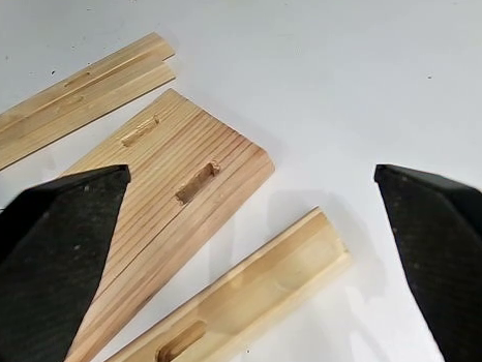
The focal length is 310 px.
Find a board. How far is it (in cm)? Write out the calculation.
Location: (214, 326)
Opposite edges: (197, 295), (238, 352)
Apparent span = √((238 - 197)² + (352 - 295)²) = 70 px
True span ≈ 3.8 cm
Distance from the camera = focal length × true span / apparent span = 310 × 3.8 / 70 = 16.8 cm
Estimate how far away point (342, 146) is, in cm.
23.7
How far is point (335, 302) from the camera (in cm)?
17.9
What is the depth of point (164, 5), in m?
0.449
